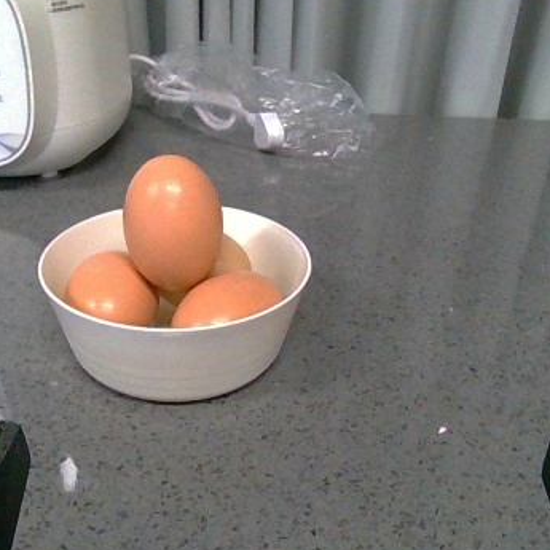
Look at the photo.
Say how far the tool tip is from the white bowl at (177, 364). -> 14.7cm
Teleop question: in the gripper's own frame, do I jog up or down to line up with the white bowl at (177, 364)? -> down
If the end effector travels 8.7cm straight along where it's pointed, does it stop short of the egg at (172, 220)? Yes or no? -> yes
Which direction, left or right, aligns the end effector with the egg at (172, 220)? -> left
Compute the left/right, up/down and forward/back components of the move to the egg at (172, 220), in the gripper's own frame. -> 2.9cm to the left, 3.2cm down and 16.4cm forward
